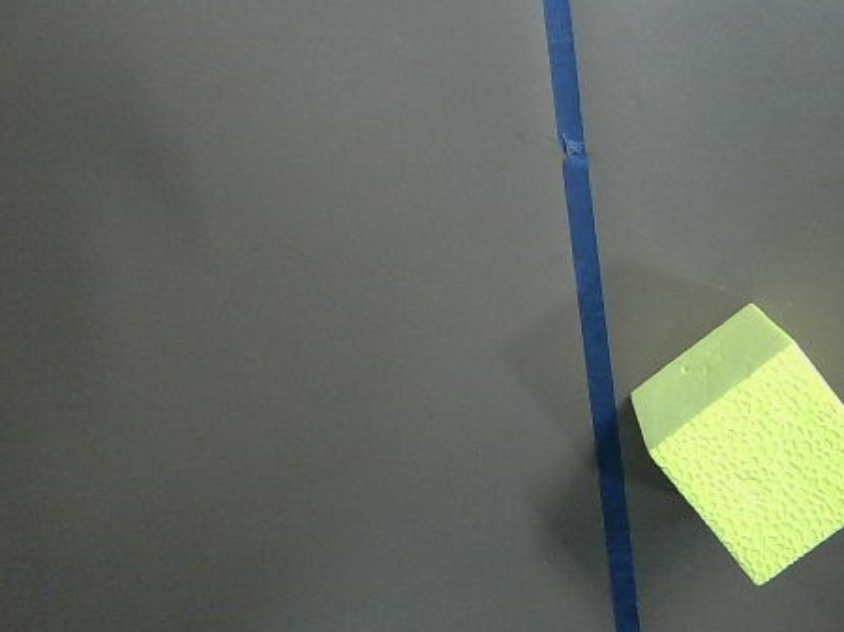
Input: How wide is the yellow cube where the fingers would close on it in centimetres?
Output: 8.2
Input: What is the distance between the camera and the yellow cube in centimetres?
Output: 27.9
